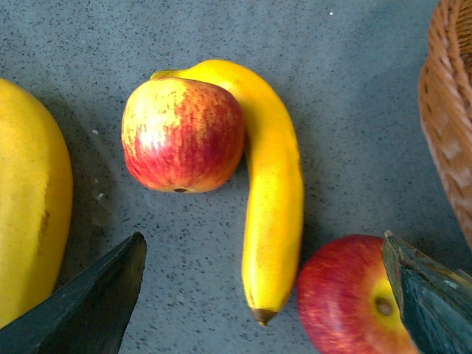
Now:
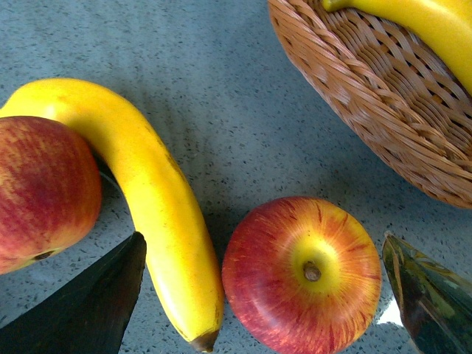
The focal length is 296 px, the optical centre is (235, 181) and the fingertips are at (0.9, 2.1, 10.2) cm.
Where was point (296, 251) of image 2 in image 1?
[379, 285]
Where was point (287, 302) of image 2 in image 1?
[359, 318]
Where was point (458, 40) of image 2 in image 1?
out of view
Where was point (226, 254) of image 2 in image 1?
[315, 257]
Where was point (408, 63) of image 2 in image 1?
out of view
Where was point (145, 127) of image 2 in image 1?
[290, 131]
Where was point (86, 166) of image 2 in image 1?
[241, 141]
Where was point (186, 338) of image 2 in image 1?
[251, 305]
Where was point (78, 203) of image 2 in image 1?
[227, 166]
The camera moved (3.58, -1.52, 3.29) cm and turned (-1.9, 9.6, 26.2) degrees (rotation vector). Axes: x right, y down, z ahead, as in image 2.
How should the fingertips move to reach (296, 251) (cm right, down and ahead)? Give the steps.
In image 1: (379, 285)
Lens distortion: small
Without the rotation = (379, 285) rotated by (1.9, -9.6, -26.2) degrees = (348, 210)
Disparity in x = 348 - 296 = 52 px
Pixels from centre = 348 - 235 = 113 px
Depth = (focal length * move right - pixels from centre * move ahead) / disparity = (296 * 3.58 - 113 * 3.29) / 52 = (1059.68 - 371.77) / 52 = 687.91 / 52 = 13.2 cm
Right of the camera = (x - centre x) * depth / focal length = (296 - 235) * 13.2 / 296 = 2.7 cm
Down from the camera = (y - centre y) * depth / focal length = (251 - 181) * 13.2 / 296 = 3.1 cm
From the fingertips = (right, down, depth) - fingertips = (2.7, 3.1, 13.2) - (0.9, 2.1, 10.2) = (1.8, 1.0, 3.0) cm
If I closed now, would that point be between the fingertips? no
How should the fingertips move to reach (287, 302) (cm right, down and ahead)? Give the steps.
In image 1: (359, 318)
Lens distortion: small
Without the rotation = (359, 318) rotated by (1.9, -9.6, -26.2) degrees = (345, 245)
Disparity in x = 345 - 287 = 58 px
Pixels from centre = 345 - 235 = 110 px
Depth = (focal length * move right - pixels from centre * move ahead) / disparity = (296 * 3.58 - 110 * 3.29) / 58 = (1059.68 - 361.9) / 58 = 697.78 / 58 = 12.0 cm
Right of the camera = (x - centre x) * depth / focal length = (287 - 235) * 12.0 / 296 = 2.1 cm
Down from the camera = (y - centre y) * depth / focal length = (302 - 181) * 12.0 / 296 = 4.9 cm
From the fingertips = (right, down, depth) - fingertips = (2.1, 4.9, 12.0) - (0.9, 2.1, 10.2) = (1.2, 2.8, 1.8) cm
If I closed now, would that point be between the fingertips? no
